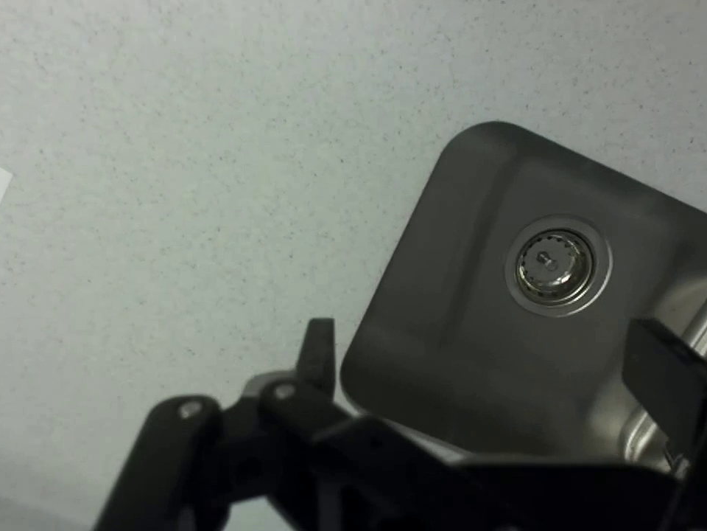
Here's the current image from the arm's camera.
The depth at the spot at x=554, y=68 is 39.0 centimetres.
For the spot at x=248, y=270 versus the spot at x=625, y=29, closer to the camera is the spot at x=625, y=29.
For the spot at x=660, y=79 versus the spot at x=20, y=372, the deeper object is the spot at x=20, y=372.
The vector from the spot at x=57, y=237 to the spot at x=660, y=79 has a length of 48.2 centimetres.
The 3D distance between the spot at x=248, y=270 and the spot at x=20, y=372 comes to 23.0 centimetres.
